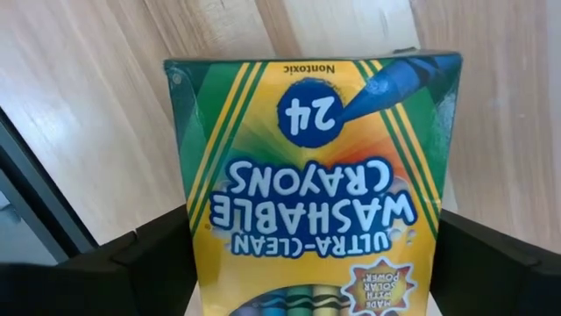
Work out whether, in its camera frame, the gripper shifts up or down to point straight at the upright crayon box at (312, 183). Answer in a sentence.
Shift up.
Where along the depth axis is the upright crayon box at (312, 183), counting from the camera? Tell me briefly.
Somewhere near 6.5 centimetres.
